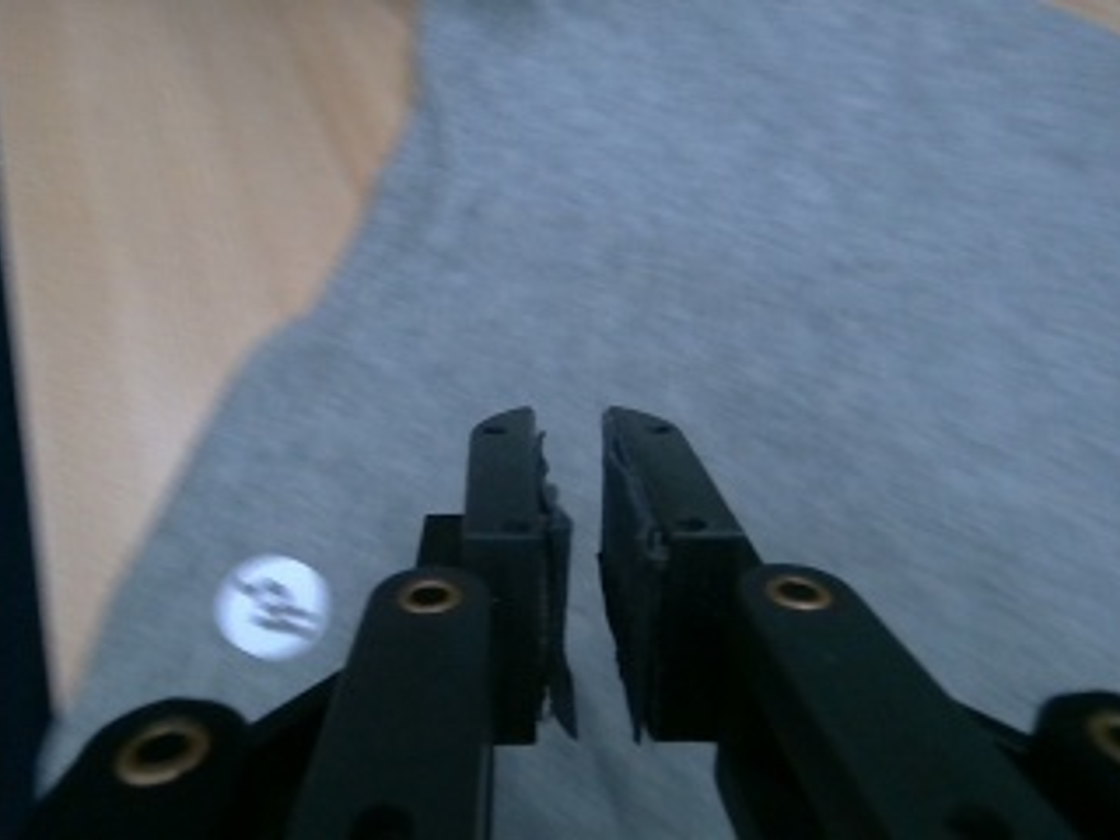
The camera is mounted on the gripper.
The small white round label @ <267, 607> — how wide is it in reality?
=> About 2.1 cm.
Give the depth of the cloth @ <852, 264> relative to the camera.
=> The camera is 16.9 cm from the cloth @ <852, 264>.
